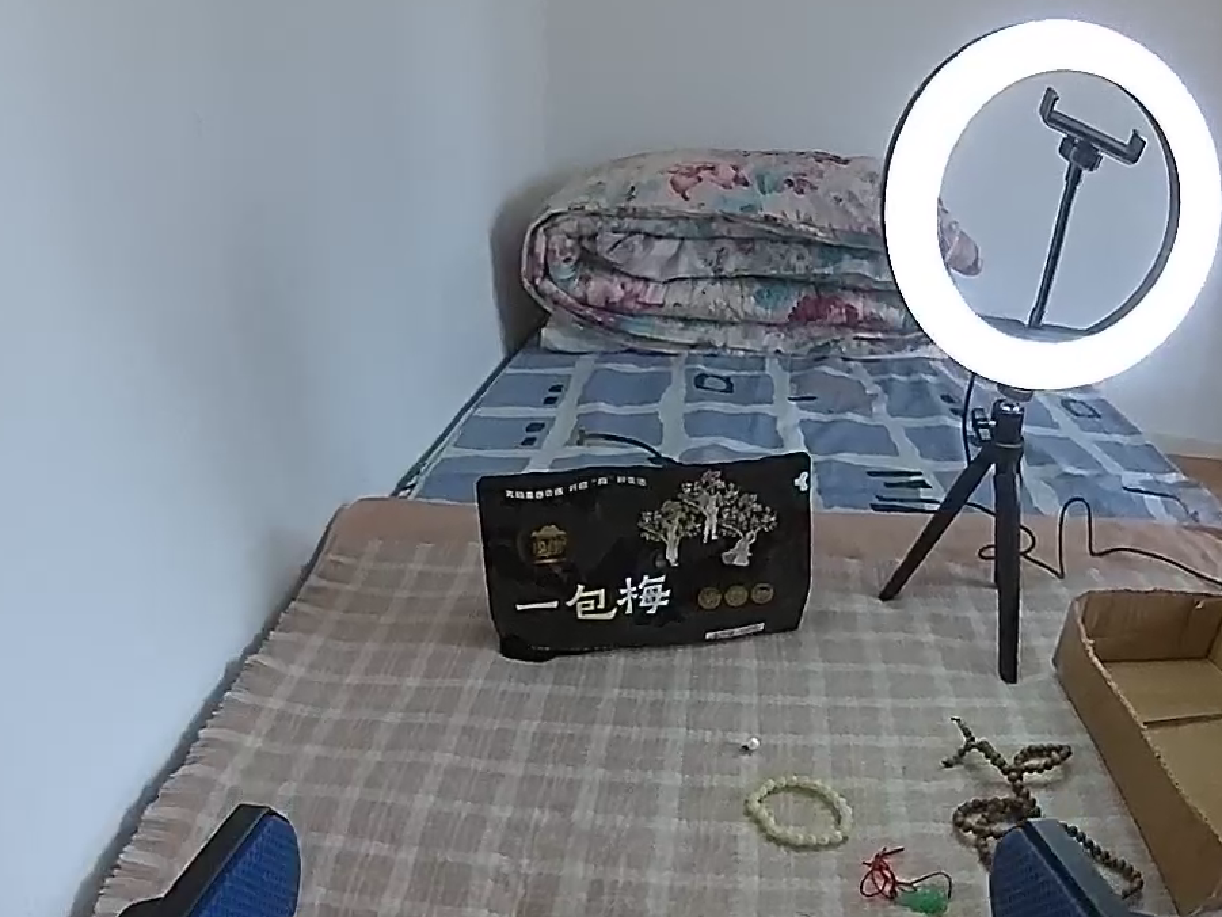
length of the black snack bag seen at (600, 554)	234 millimetres
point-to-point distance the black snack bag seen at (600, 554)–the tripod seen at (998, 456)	300 millimetres
